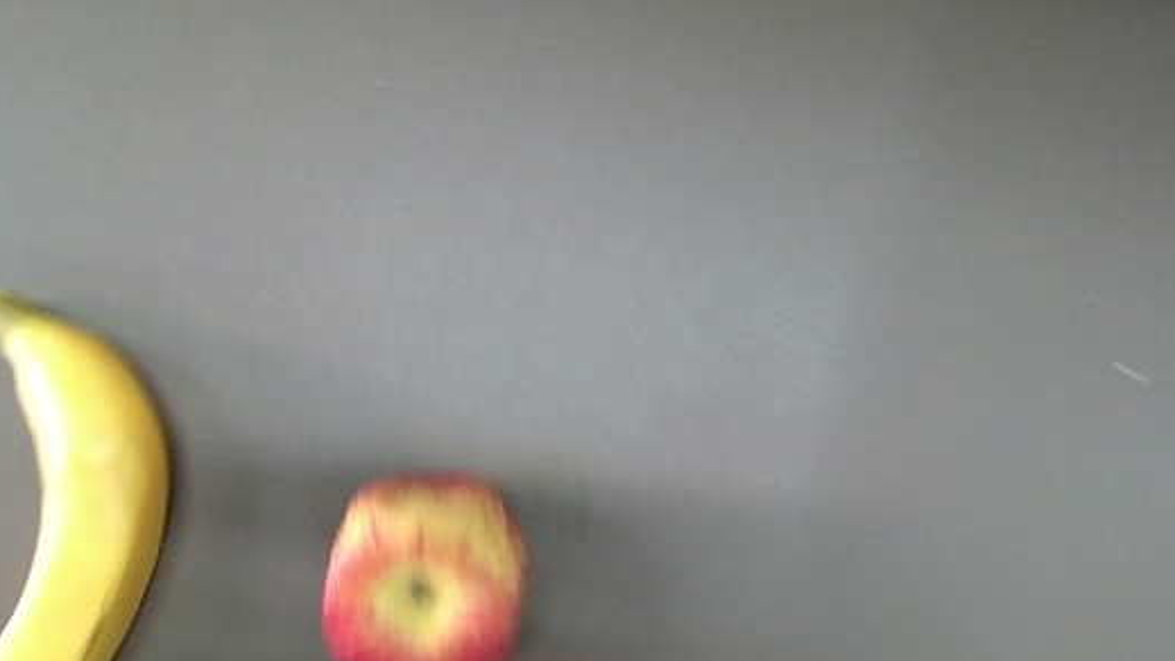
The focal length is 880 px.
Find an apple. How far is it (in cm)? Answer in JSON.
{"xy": [426, 560], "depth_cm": 28.4}
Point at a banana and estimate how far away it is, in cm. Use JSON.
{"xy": [89, 413], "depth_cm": 30.2}
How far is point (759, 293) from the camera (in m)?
0.320
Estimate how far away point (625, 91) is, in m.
0.314
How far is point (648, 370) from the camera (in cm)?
32.3
